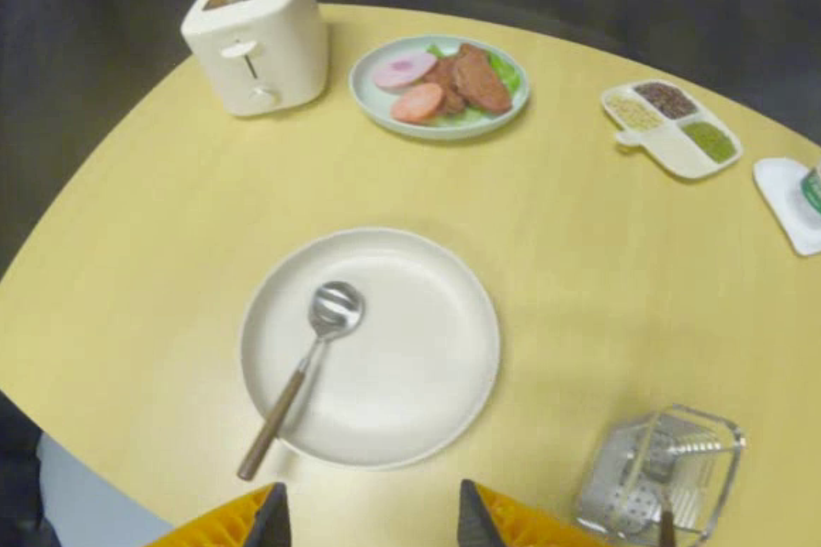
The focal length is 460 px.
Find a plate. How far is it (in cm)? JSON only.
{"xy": [400, 382], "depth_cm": 35.6}
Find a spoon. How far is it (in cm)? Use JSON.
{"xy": [338, 304], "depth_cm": 36.9}
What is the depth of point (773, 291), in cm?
35.4
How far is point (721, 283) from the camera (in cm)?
36.7
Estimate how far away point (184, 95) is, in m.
0.54
